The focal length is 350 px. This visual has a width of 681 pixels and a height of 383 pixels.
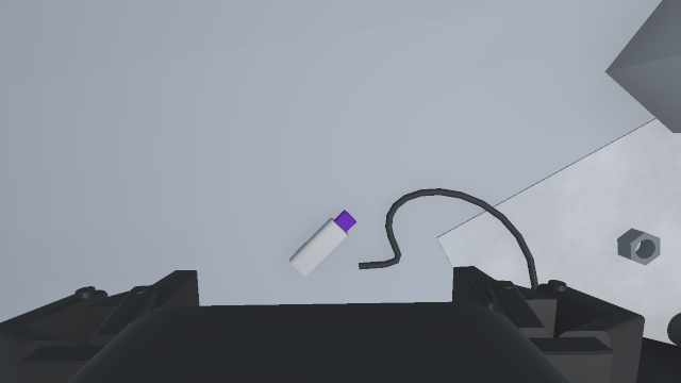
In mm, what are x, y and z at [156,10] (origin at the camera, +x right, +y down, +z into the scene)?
(-102, -101, 191)

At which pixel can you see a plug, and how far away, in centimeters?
(322,244), 20.8 centimeters

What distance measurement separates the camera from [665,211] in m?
0.225

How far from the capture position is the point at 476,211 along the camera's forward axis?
0.219 m

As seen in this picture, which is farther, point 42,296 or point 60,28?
point 42,296

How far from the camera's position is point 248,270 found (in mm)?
218

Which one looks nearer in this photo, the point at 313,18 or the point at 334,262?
the point at 313,18

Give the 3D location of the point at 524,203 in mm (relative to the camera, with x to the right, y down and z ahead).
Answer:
(116, 8, 219)

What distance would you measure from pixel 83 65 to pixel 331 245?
0.174m

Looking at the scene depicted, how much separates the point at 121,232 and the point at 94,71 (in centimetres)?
9.4

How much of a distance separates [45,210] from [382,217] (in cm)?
20.2

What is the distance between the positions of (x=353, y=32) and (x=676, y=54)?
0.160 metres

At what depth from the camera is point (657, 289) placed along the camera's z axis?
0.234 metres

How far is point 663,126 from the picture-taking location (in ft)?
0.709

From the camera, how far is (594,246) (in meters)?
0.226

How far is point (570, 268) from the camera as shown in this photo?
8.97 inches

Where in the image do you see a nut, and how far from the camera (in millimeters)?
[645,247], 224 millimeters

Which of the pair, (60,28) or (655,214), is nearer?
(60,28)

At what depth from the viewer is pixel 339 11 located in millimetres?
197
